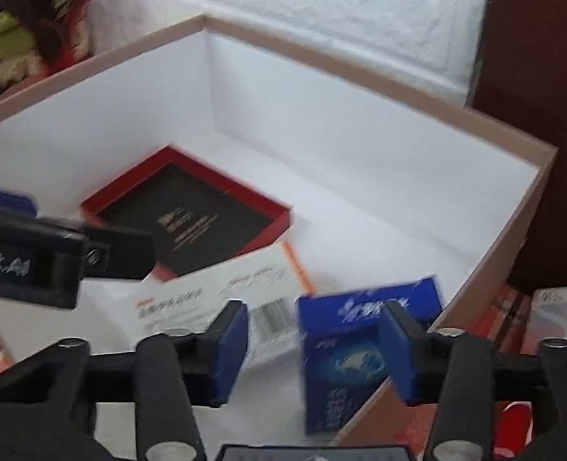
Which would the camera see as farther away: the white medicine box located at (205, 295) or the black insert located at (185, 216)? black insert
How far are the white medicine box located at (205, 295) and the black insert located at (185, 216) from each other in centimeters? 10.8
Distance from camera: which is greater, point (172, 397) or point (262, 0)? point (262, 0)
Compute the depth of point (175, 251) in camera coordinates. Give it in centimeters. 34.9
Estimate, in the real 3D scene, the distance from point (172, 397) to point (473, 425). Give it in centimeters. 4.6
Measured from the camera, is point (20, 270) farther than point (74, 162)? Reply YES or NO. NO
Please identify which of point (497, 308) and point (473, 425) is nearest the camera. point (473, 425)
